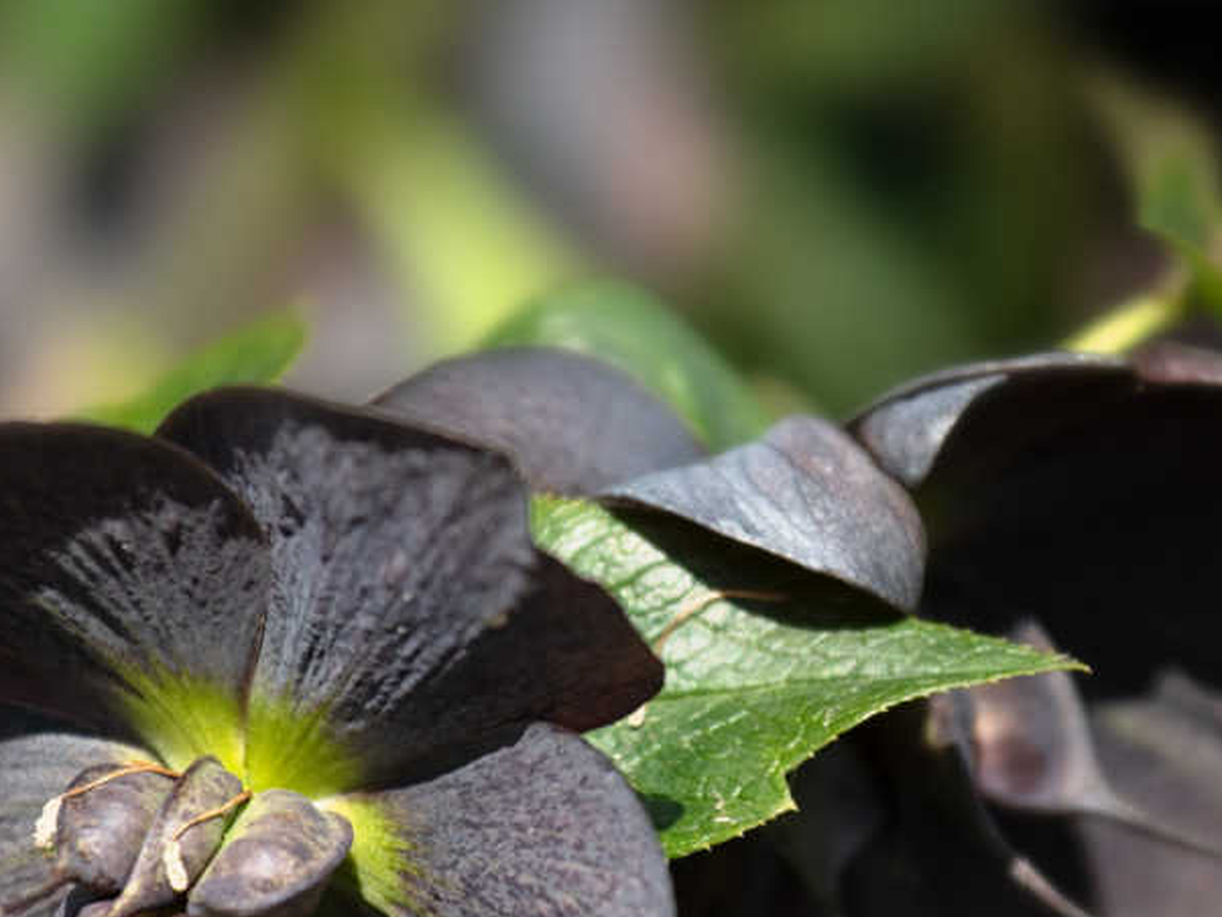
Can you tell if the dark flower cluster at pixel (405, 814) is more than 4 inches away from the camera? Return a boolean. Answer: True
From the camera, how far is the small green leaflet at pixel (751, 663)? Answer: Depth: 8.3 inches.
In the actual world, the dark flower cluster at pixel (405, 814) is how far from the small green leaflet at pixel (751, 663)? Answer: They're about 0.8 inches apart.
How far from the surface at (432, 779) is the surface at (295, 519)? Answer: It comes to 0.7 inches.
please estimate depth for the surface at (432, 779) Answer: About 8.5 inches from the camera.
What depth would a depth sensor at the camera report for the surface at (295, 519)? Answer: 8.3 inches or so.
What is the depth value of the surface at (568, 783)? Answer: 8.2 inches.
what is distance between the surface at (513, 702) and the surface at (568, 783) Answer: Roughly 0.2 inches in a straight line.
